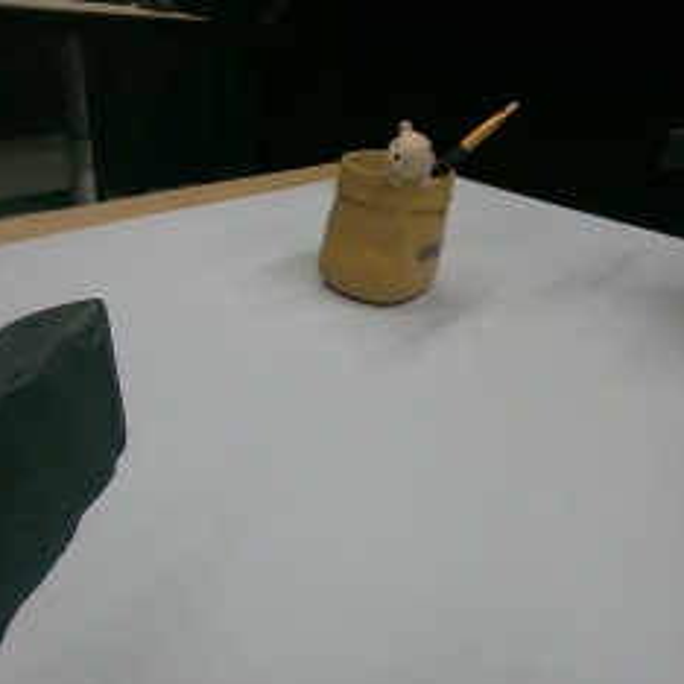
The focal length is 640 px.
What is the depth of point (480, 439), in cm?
28.2
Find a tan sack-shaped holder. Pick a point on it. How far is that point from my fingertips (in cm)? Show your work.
Where the fingertips would meet: at (434, 387), depth ≈ 11.2 cm
Tan sack-shaped holder: at (387, 223), depth ≈ 37.0 cm
Forward = object depth − fingertip depth = 37.0 − 11.2 = 25.8 cm
Right of the fingertips ≈ -0.3 cm
Down from the fingertips ≈ -8.0 cm
Total distance = √(forward² + right² + down²) = √(25.8² + (-0.3)² + (-8.0)²) = 27.0 cm
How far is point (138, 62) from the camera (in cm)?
228.0
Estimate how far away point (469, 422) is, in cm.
29.4
